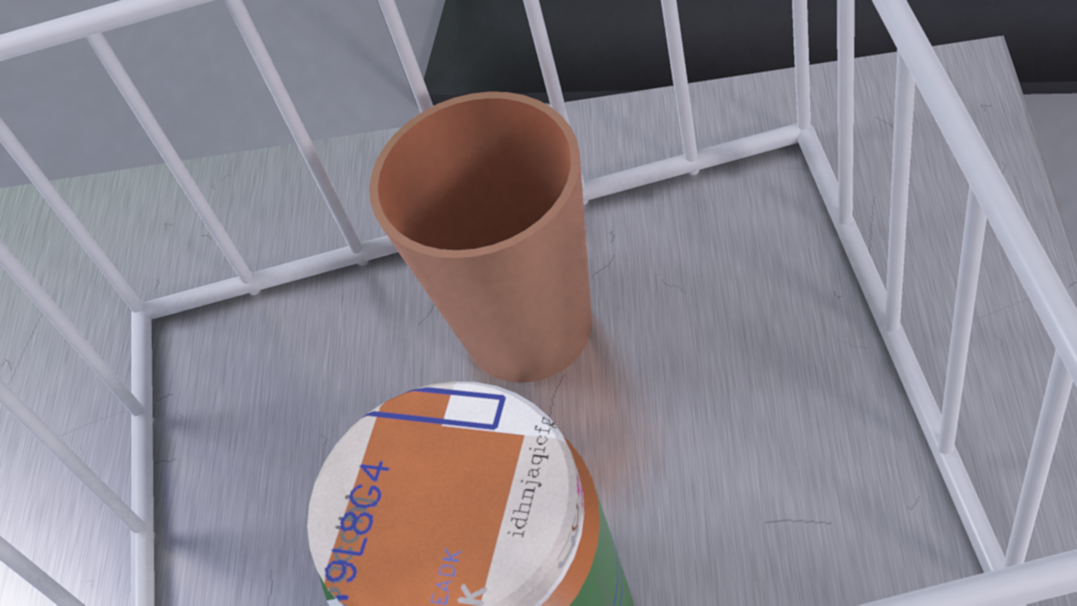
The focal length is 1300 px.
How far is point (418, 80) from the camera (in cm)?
46.5
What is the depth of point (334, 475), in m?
0.362
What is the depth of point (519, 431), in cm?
35.9
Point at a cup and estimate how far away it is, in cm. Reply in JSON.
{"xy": [485, 199], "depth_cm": 48.3}
